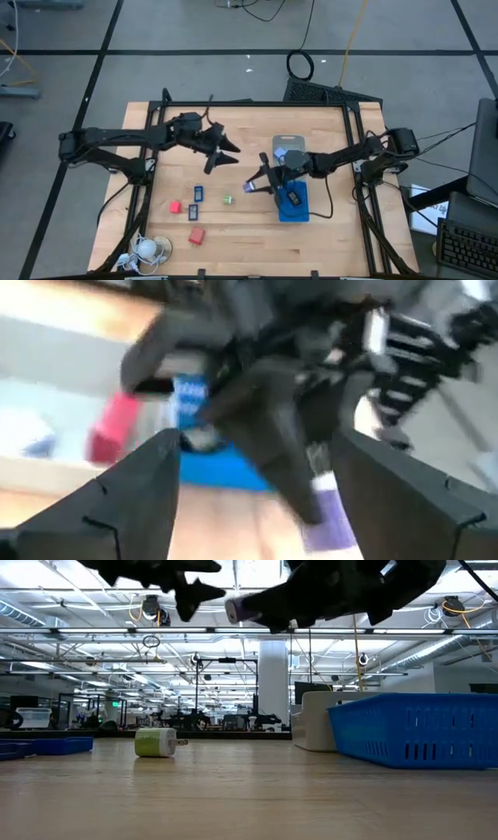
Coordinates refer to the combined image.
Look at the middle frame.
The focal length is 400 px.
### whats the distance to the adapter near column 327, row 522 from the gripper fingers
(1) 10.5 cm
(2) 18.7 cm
1

